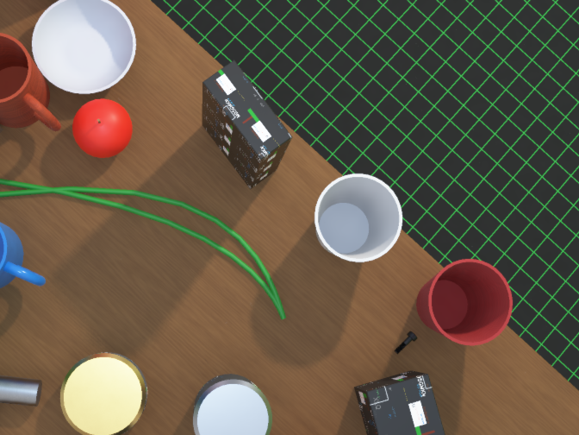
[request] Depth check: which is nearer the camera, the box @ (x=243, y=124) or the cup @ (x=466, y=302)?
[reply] the box
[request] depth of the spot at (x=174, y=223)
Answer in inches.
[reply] 37.8 inches
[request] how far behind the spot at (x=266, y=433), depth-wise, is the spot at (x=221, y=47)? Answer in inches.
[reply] 38.6 inches
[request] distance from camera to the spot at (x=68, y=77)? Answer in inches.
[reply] 37.9 inches
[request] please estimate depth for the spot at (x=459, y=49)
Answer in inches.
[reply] 73.6 inches
